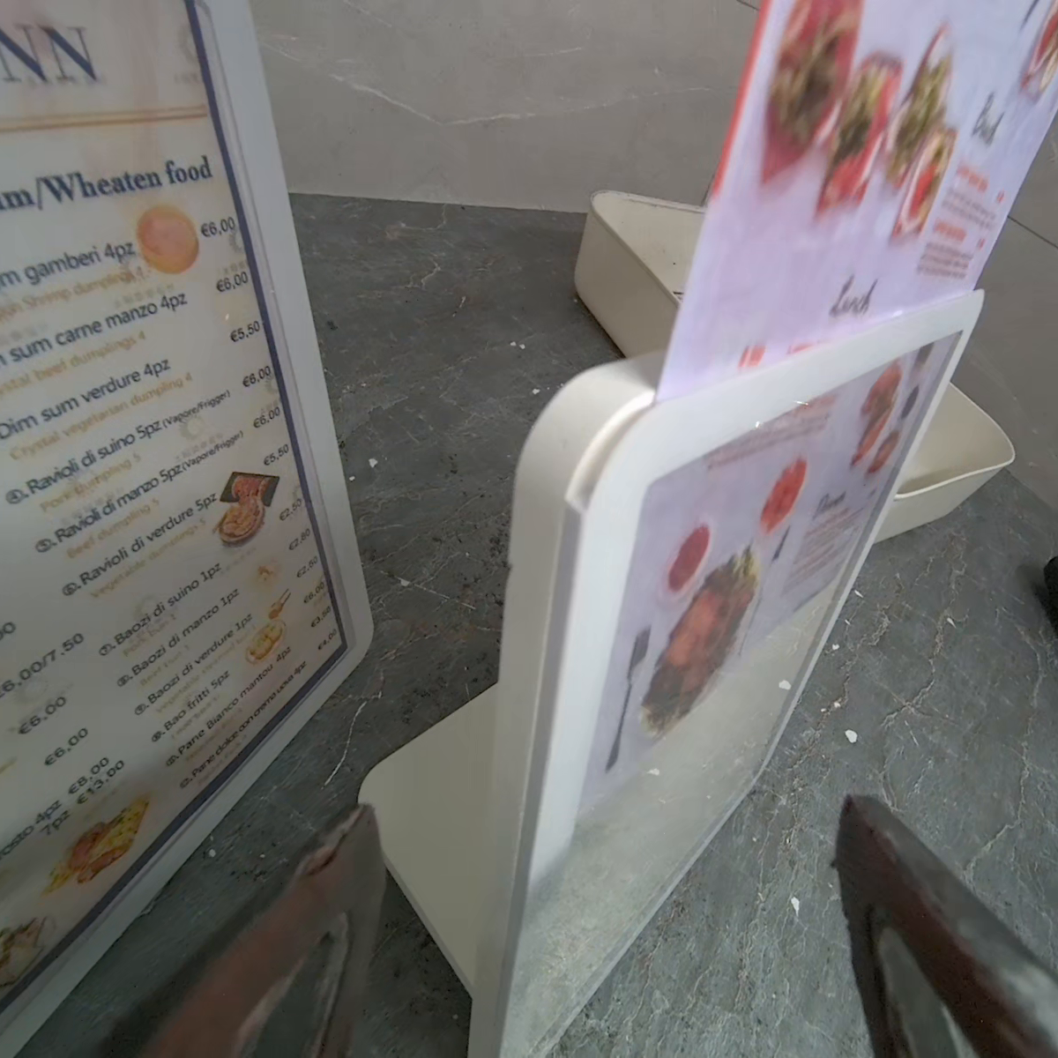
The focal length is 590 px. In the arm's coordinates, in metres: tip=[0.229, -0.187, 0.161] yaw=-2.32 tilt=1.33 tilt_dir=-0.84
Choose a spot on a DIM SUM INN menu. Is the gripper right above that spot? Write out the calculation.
DIM SUM INN menu: at (54, 619)
Where the gripper would land: (556, 905)
Error right in the image ≈ -0.116 m
Error up in the image ≈ 0.047 m
Image right, in the arm's axes = (cos(yaw), sin(yaw)) = (cos(-2.32), sin(-2.32)) = (-0.681, -0.732)
Image up, in the arm's axes = (-sin(yaw), cos(yaw)) = (0.732, -0.681)
Move = error right × image right + error up × image up = -0.116 × (-0.681, -0.732) + 0.047 × (0.732, -0.681) = (0.113, 0.053) m
Goal = tip + move = (0.229, -0.187) + (0.113, 0.053) = (0.342, -0.134) m
Length of the move = √(0.113² + 0.053²) = 0.125 m
Lined up (within 0.02 m)? 0.125 ≥ 0.02, so no
